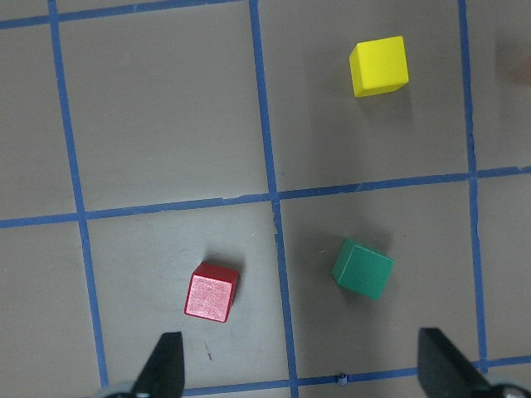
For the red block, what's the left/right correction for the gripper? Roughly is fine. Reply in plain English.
With respect to the gripper tips, the lateral displacement of the red block is 8 cm to the left.
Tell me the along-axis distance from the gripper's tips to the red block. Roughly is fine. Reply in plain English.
The approach depth from the fingertips to the red block is about 26 cm.
